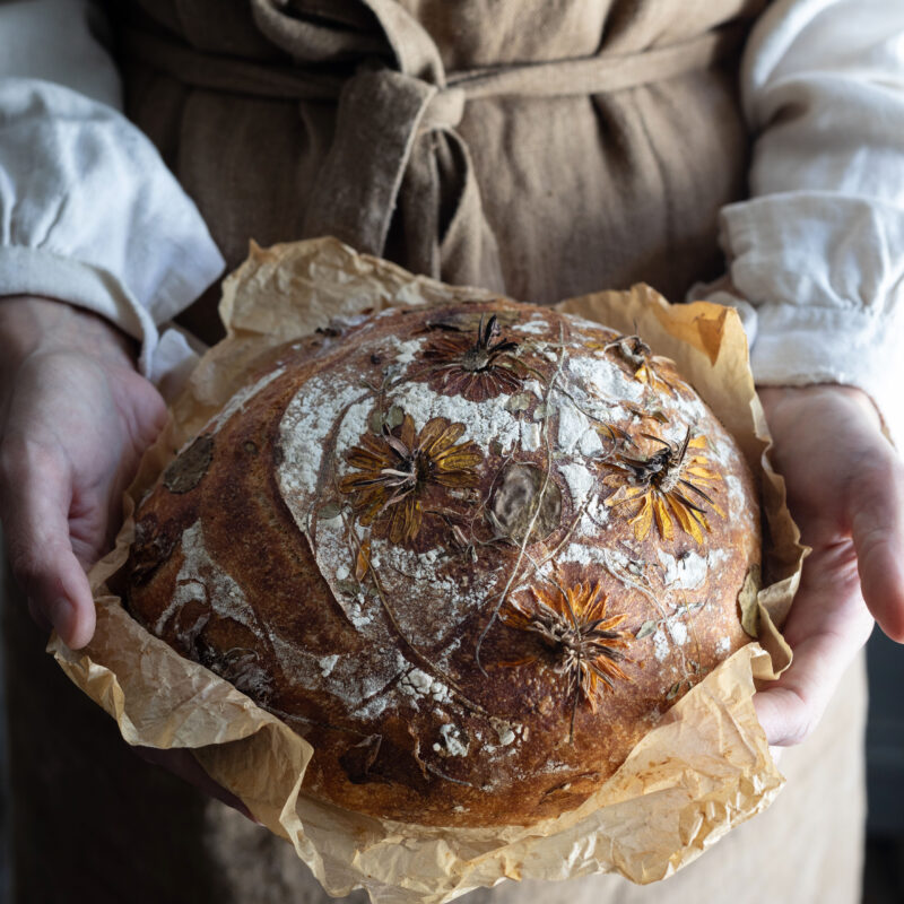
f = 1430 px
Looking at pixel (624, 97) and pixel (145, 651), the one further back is pixel (624, 97).
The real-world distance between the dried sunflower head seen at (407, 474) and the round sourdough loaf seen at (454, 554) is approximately 0.037m.
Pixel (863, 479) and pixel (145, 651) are 0.304m apart.
